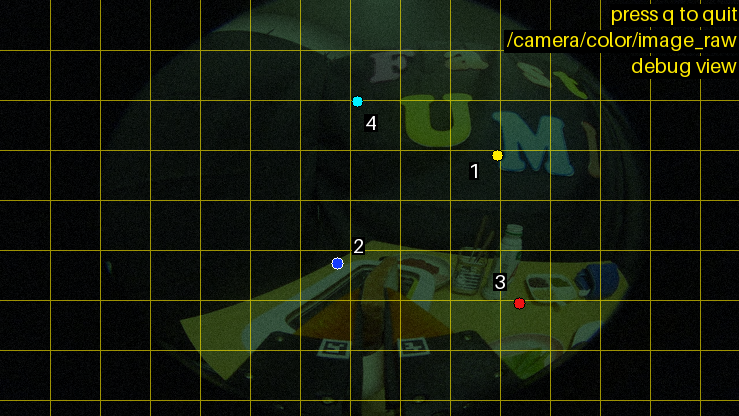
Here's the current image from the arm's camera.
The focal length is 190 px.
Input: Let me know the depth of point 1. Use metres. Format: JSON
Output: {"value_m": 0.59}
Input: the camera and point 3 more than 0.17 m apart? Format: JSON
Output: {"value": true}
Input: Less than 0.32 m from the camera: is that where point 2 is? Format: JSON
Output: {"value": false}
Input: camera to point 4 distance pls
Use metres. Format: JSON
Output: {"value_m": 0.82}
